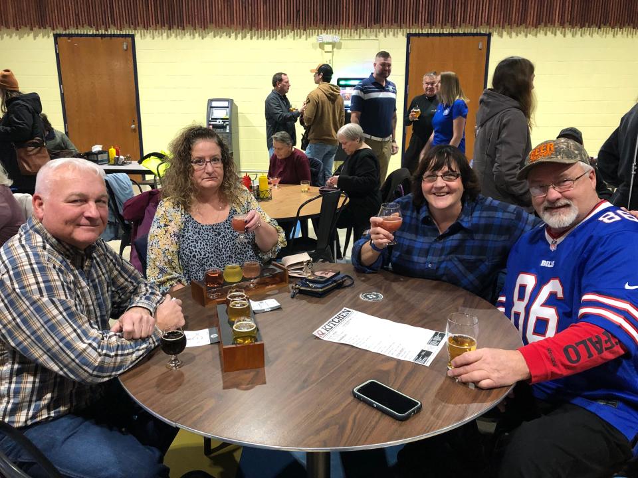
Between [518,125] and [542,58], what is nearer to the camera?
[518,125]

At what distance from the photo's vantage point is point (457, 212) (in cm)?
218

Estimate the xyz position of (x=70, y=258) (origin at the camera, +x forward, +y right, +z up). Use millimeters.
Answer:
(1549, -805, -64)

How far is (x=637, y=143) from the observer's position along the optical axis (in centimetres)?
282

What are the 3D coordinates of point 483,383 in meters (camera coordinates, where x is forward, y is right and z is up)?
(1.32, 0.45, -0.40)

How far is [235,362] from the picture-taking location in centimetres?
142

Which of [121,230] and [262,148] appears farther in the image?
[262,148]

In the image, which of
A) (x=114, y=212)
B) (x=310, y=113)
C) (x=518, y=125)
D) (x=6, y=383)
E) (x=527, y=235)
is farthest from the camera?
(x=310, y=113)

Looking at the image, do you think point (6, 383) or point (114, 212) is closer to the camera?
point (6, 383)

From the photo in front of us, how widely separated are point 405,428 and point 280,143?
405cm

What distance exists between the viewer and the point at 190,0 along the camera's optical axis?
7992mm

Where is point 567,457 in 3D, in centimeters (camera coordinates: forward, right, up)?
(136, 71, -62)

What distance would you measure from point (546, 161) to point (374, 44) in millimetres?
6903

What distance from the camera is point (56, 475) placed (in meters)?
1.25

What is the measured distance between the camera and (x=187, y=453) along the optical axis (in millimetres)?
2291

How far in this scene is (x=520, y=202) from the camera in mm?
3334

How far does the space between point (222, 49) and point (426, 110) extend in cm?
405

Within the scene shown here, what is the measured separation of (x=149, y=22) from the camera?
816cm

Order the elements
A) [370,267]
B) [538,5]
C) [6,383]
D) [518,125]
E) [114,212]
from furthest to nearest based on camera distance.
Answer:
1. [538,5]
2. [114,212]
3. [518,125]
4. [370,267]
5. [6,383]

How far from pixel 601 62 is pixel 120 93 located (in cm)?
819

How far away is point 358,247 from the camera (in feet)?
7.48

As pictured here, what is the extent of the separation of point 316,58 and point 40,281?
748 cm

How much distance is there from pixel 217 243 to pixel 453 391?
1430 millimetres
